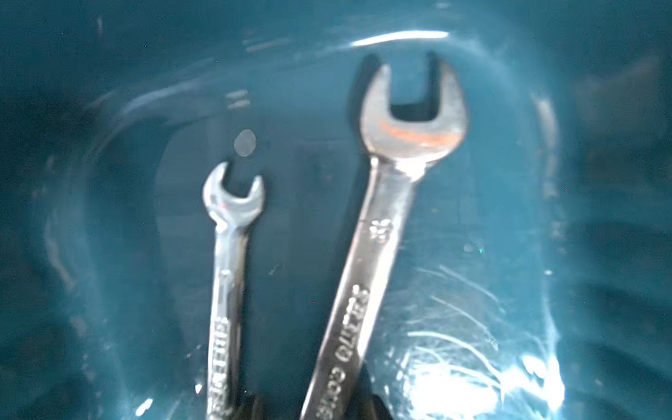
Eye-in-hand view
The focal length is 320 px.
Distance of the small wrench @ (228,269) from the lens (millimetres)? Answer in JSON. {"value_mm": 88}
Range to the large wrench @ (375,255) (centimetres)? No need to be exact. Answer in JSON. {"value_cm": 9}
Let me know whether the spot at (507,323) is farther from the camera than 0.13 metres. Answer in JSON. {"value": false}
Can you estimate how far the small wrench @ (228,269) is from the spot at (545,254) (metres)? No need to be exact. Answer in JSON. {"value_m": 0.09}
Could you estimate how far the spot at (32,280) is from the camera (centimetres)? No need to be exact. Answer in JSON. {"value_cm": 8}
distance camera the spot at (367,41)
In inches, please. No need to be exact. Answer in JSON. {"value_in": 3}
